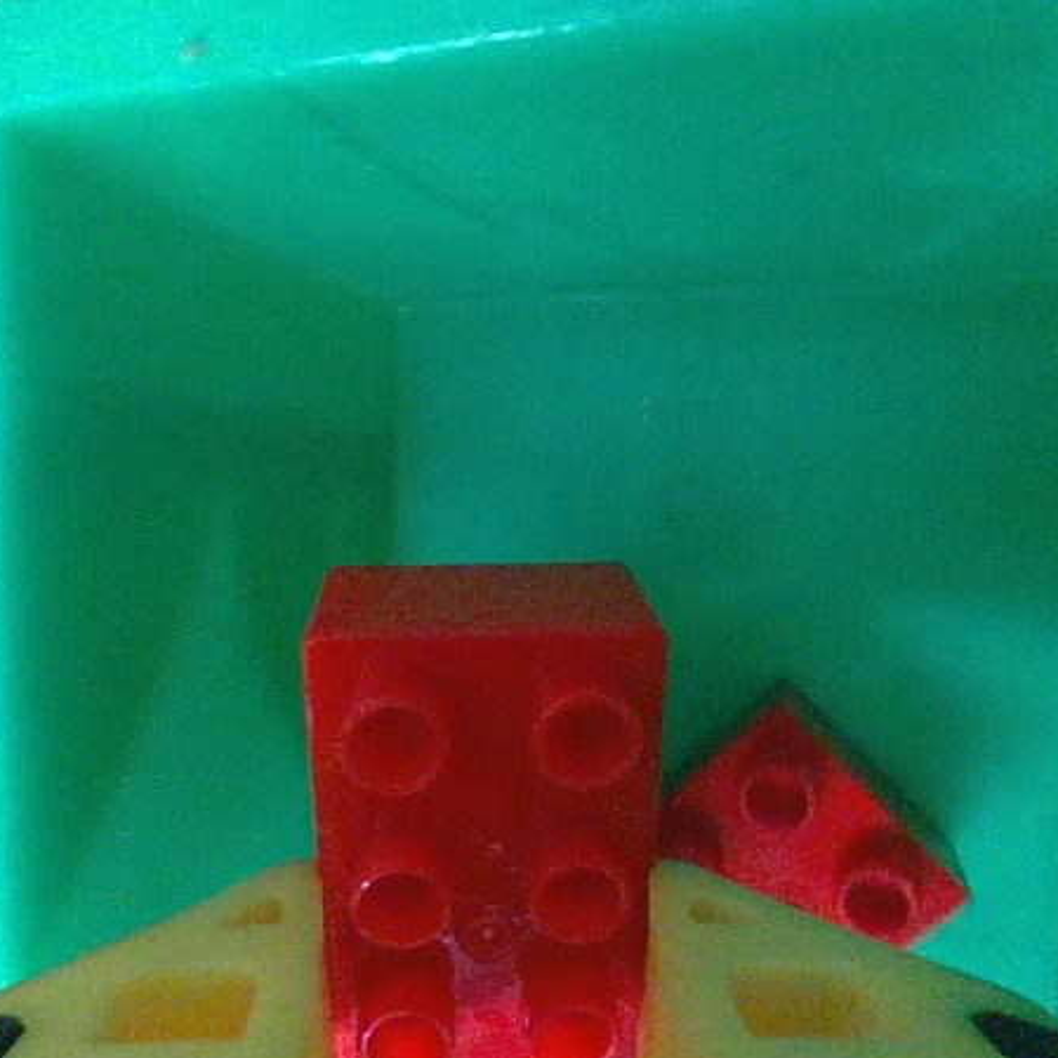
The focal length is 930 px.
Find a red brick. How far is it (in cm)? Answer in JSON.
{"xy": [486, 755], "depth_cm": 7.8}
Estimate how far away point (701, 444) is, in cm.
13.2
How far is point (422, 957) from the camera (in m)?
0.082
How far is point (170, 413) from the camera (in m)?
0.100
